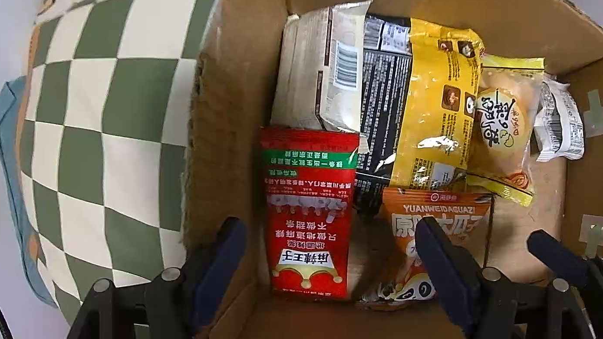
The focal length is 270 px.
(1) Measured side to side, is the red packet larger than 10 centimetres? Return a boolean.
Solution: False
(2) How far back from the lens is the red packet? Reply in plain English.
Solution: Approximately 16.0 centimetres.
